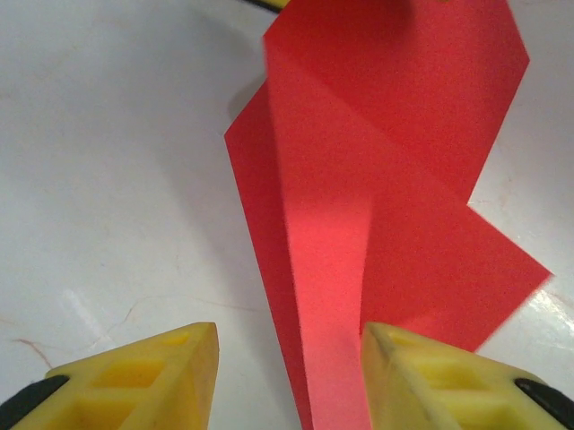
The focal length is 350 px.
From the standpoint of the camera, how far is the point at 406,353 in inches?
2.89

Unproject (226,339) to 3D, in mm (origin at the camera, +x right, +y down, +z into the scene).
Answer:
(-21, 44, 124)

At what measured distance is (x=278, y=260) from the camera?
0.13 metres

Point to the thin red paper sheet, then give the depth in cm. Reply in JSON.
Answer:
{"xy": [395, 134], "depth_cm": 14.6}

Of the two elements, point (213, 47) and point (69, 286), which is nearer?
point (69, 286)

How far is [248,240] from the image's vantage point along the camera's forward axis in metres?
0.14

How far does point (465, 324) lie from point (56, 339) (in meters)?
0.15

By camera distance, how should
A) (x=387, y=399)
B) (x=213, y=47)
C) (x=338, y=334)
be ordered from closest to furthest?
(x=387, y=399)
(x=338, y=334)
(x=213, y=47)

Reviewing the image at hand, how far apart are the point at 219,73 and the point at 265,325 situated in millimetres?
111

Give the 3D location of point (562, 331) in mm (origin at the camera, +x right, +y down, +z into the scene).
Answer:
(98, 41, 124)

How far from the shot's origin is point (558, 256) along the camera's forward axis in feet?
0.43

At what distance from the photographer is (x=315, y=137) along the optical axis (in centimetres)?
14.5

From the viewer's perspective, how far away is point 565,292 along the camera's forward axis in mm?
127

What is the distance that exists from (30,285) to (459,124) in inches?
7.15

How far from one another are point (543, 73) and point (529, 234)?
0.255 ft

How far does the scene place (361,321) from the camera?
4.91 inches

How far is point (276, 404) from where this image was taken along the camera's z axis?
4.62 inches

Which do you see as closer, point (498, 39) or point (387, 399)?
point (387, 399)
